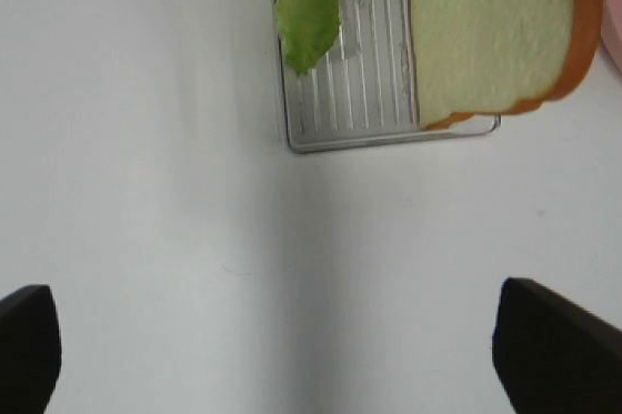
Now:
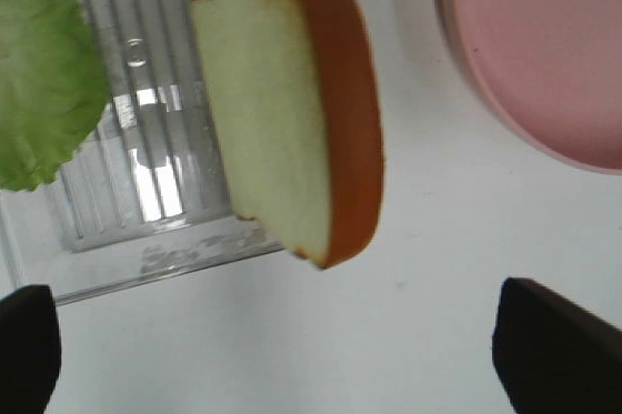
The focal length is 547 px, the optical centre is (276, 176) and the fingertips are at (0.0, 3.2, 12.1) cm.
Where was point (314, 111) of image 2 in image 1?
out of view
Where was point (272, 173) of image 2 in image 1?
[497, 54]
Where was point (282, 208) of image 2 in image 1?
[505, 76]
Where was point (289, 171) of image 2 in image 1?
[523, 39]
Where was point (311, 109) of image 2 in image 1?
out of view
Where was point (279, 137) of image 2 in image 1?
[510, 18]
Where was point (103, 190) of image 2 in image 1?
[324, 100]
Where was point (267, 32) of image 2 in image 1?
out of view
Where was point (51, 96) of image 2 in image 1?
[306, 21]
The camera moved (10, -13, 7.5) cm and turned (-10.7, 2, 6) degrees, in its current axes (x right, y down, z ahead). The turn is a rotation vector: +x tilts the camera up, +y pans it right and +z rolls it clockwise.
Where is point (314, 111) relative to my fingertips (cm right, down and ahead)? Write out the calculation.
Same point in image 1: out of view, so can't triangulate
Estimated depth ≈ 16.2 cm
Right of the camera = (x - centre x) · depth / focal length = (314 - 276) · 16.2 / 547 = 1.1 cm
Down from the camera = (y - centre y) · depth / focal length = (111 - 176) · 16.2 / 547 = -1.9 cm
Offset = (right, down, depth) - fingertips = (1.1, -1.9, 16.2) - (0.0, 3.2, 12.1) = (1.1, -5.1, 4.1) cm
Would closing now pinch that exact spot? no
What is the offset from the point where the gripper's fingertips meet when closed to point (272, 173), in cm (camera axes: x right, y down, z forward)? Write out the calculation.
Same point in image 1: (497, 54)
Lens distortion: small
Without the rotation = (497, 54) rotated by (10.7, -2, -6) degrees = (469, -80)
Shift in y = -80 - 173 = -253 px
Pixels from centre = -80 - 176 = -256 px
Depth = (focal length · move down - pixels from centre · move ahead) / shift = (547 · (-13) - (-256) · 7.5) / (-253) = (-7111 - (-1920)) / (-253) = -5191 / (-253) = 20.5 cm
Right of the camera = (x - centre x) · depth / focal length = (272 - 276) · 20.5 / 547 = -0.1 cm
Down from the camera = (y - centre y) · depth / focal length = (173 - 176) · 20.5 / 547 = -0.1 cm
Offset = (right, down, depth) - fingertips = (-0.1, -0.1, 20.5) - (0.0, 3.2, 12.1) = (-0.1, -3.3, 8.4) cm
Would closing now pinch that exact spot? no
